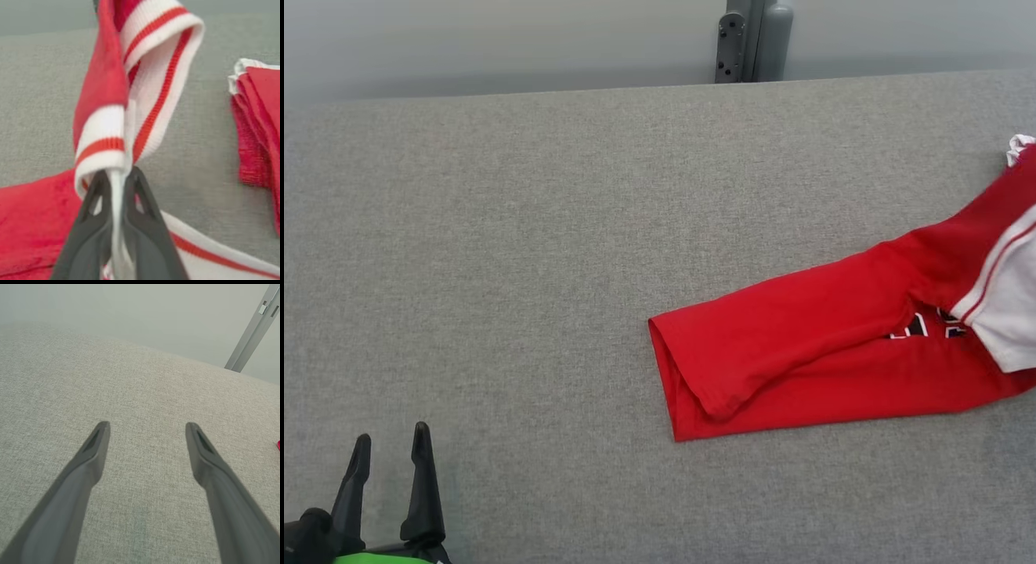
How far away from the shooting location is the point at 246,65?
0.283 meters

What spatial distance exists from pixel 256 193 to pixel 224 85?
0.119 m

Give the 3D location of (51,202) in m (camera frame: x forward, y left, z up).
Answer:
(0.247, 0.077, -0.054)

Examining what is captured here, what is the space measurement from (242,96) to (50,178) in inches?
7.30

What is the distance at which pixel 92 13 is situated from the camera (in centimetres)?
68.5

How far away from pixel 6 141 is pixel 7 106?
5.1 cm

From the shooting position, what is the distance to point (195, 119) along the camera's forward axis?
0.304 metres

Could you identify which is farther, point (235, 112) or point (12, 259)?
point (235, 112)

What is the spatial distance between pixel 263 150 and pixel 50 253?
0.624 ft

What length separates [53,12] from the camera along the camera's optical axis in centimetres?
68.6

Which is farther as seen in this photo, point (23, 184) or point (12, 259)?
point (23, 184)

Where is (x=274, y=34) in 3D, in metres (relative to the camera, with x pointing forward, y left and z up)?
(0.365, -0.154, 0.122)

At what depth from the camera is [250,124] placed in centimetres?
27.2

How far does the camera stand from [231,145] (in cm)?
28.6

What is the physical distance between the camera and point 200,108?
0.310m

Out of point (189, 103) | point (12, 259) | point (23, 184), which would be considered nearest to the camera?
point (12, 259)

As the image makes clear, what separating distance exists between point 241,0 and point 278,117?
0.505 m

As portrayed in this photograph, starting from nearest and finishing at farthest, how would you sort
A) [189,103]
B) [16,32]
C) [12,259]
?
[12,259], [189,103], [16,32]

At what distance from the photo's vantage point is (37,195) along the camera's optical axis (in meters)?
0.250

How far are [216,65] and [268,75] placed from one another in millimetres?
75

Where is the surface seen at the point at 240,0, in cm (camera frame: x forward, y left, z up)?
(65.4, -20.7, 29.1)

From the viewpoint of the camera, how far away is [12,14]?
0.689m
